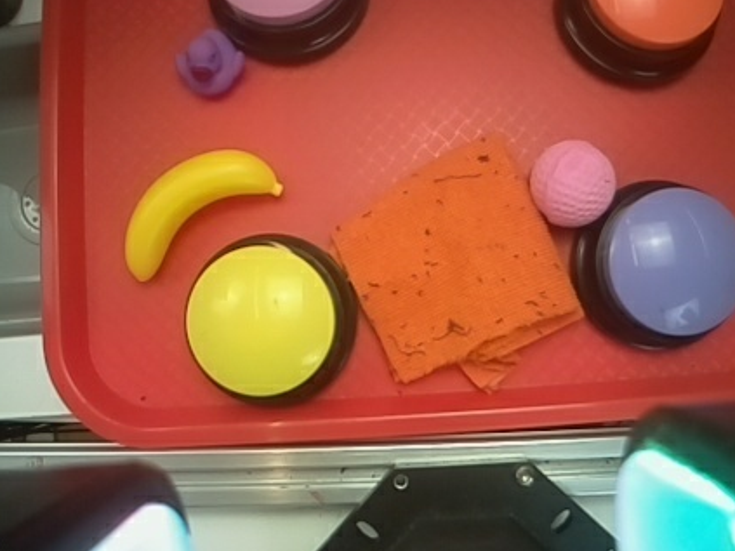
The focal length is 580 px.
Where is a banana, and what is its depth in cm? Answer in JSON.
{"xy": [186, 200], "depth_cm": 28.1}
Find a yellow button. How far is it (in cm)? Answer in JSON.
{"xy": [263, 318], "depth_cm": 26.3}
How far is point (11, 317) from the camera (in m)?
0.298
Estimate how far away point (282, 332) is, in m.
0.263
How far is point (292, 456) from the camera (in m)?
0.286
